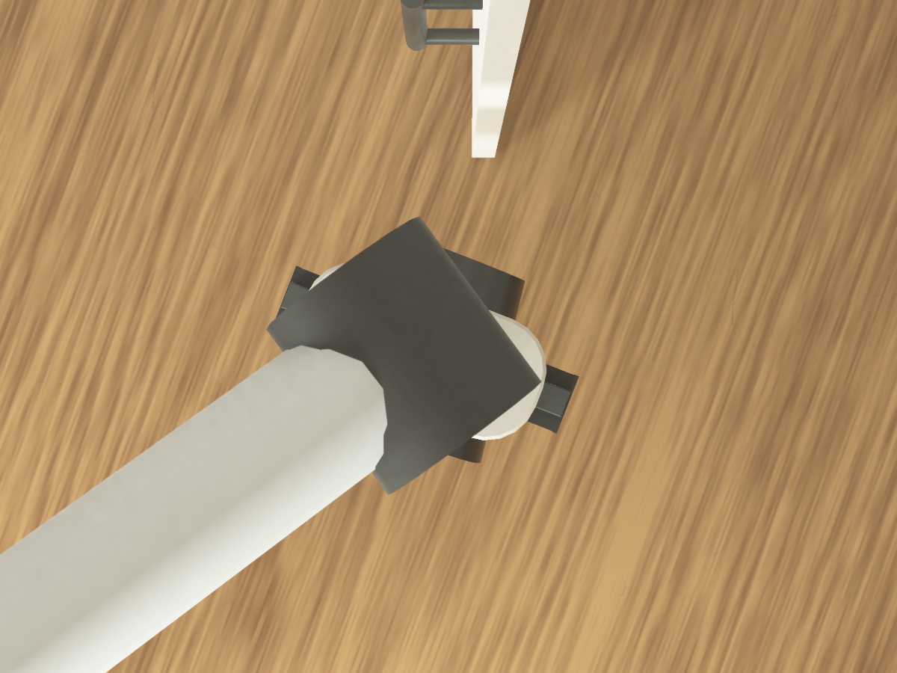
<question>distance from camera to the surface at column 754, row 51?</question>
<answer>1.24 metres</answer>
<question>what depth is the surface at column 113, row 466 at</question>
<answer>1.23 metres</answer>
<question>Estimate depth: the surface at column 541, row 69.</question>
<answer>1.24 metres</answer>
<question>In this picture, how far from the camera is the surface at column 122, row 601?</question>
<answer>0.64 metres</answer>
